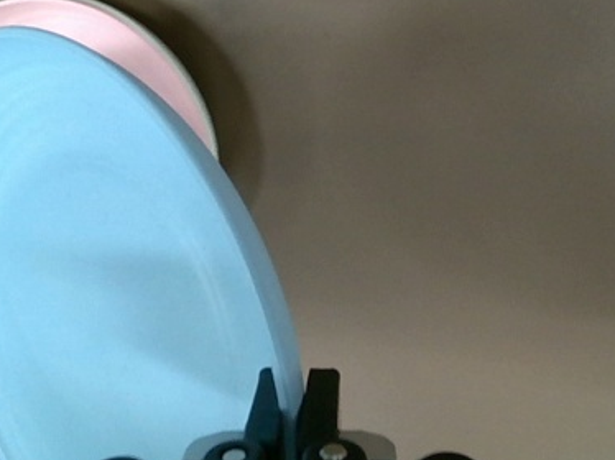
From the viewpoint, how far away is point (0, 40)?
0.18m

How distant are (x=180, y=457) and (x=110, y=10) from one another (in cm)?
25.9

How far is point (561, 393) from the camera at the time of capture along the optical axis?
414 millimetres

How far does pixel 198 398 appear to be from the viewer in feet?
0.68

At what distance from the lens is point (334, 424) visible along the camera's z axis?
0.14m

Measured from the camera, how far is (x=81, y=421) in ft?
0.78

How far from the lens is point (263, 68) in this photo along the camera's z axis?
376mm

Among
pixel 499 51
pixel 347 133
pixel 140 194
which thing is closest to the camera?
pixel 140 194

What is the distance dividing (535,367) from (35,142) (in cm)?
33.3

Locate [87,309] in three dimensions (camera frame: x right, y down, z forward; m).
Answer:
(-0.074, 0.027, 0.223)

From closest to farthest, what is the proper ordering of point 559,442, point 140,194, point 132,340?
1. point 140,194
2. point 132,340
3. point 559,442

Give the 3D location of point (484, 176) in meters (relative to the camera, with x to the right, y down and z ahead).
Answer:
(0.102, -0.031, 0.361)

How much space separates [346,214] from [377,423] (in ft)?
0.56

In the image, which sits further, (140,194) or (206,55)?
(206,55)

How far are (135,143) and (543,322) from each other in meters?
0.30

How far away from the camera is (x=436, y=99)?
34.8cm

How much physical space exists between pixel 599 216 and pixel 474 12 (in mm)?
133

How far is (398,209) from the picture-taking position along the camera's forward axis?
0.39m

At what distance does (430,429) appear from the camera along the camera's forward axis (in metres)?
0.47

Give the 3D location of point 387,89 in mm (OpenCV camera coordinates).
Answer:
(45, -80, 356)

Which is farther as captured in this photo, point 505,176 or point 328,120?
point 328,120

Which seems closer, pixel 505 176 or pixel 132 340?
pixel 132 340

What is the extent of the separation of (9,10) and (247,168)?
174 millimetres
